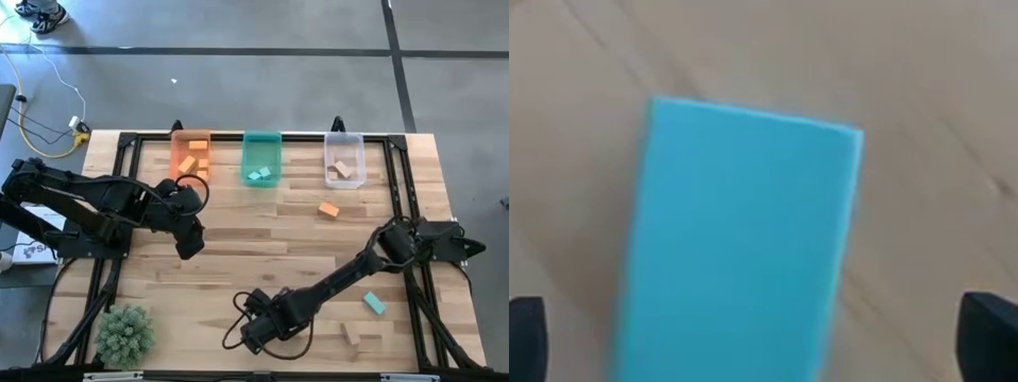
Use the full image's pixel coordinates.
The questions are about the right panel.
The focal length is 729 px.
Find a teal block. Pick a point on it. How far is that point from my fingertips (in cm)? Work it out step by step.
Where the fingertips would meet: pixel (761, 323), depth ≈ 10.9 cm
Teal block: pixel (727, 311), depth ≈ 10.0 cm
Forward = object depth − fingertip depth = 10.0 − 10.9 = -0.9 cm
Right of the fingertips ≈ -0.5 cm
Down from the fingertips ≈ -0.3 cm
Total distance = √(forward² + right² + down²) = √((-0.9)² + (-0.5)² + (-0.3)²) = 1.1 cm
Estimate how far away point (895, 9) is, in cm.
12.2
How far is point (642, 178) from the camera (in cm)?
10.3
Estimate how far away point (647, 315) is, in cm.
10.2
